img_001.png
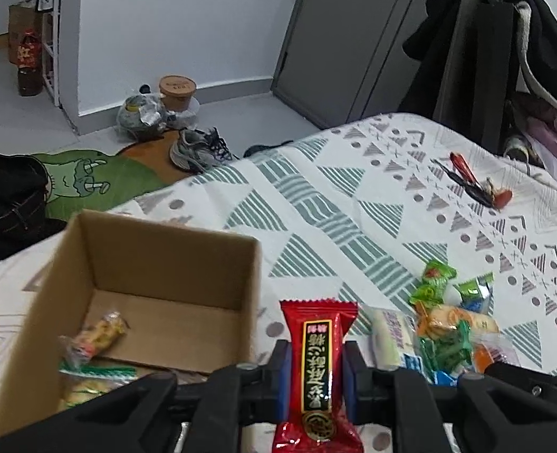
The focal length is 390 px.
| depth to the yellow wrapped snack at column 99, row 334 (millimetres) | 279 |
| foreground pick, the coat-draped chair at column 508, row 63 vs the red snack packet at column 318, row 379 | red snack packet |
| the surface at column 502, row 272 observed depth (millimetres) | 487 |
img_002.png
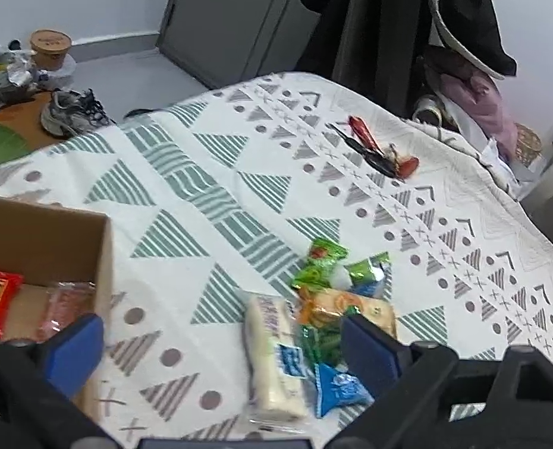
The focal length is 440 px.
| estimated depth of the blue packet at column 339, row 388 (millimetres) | 346 |
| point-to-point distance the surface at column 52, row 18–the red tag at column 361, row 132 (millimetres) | 1142 |
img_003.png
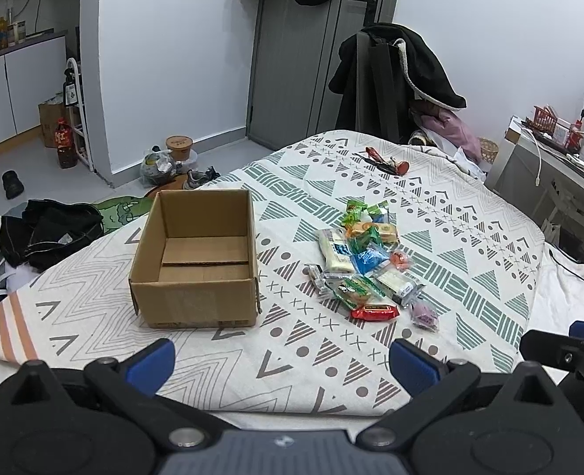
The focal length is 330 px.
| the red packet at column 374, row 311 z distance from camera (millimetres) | 449 |
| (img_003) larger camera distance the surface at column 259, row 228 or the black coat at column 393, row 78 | black coat at column 393, row 78 |
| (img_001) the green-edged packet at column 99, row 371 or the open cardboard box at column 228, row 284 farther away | open cardboard box |
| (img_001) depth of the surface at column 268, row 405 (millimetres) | 96 |
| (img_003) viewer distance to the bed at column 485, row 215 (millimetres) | 751 |
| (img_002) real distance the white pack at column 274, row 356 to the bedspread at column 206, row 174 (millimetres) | 251 |
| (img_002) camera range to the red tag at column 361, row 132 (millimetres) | 707 |
